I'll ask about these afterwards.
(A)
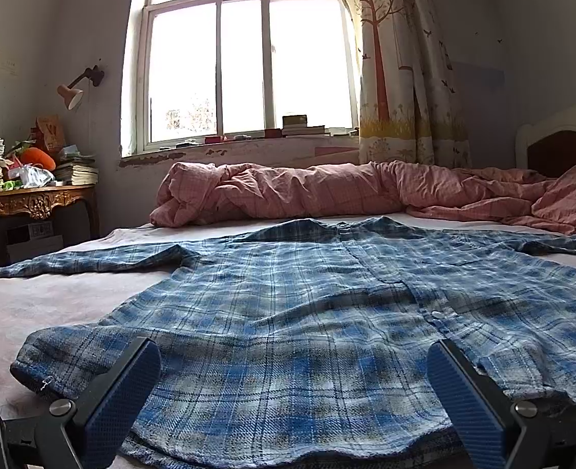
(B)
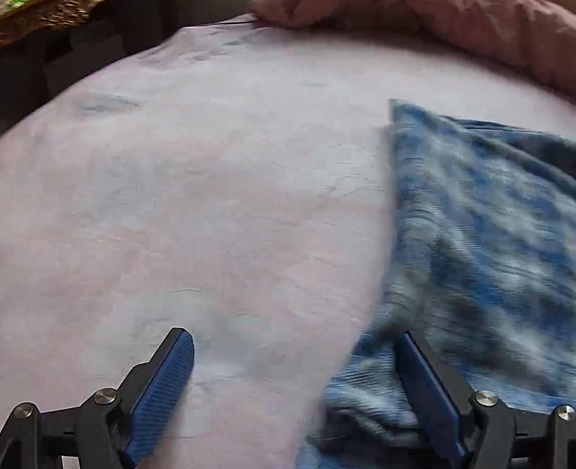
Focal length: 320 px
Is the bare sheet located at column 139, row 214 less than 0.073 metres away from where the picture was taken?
nope
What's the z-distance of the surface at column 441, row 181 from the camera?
The depth is 0.157 metres.
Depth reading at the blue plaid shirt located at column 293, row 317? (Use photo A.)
The depth is 0.274 metres.
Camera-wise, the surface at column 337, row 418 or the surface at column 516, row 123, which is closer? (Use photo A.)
That would be the surface at column 337, row 418.
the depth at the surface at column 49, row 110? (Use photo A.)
Close to 1.357 metres.
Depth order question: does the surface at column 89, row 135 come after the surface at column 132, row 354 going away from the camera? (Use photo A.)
yep
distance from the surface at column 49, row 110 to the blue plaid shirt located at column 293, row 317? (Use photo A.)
Straight line: 1.960 metres.
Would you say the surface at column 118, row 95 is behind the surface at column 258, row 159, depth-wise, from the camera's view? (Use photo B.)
yep
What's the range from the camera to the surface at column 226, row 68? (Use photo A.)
I'd say 1.520 metres.
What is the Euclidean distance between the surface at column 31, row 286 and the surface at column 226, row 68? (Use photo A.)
The distance is about 1.516 metres.
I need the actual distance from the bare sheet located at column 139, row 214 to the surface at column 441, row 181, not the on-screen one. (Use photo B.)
Roughly 0.166 metres in a straight line.
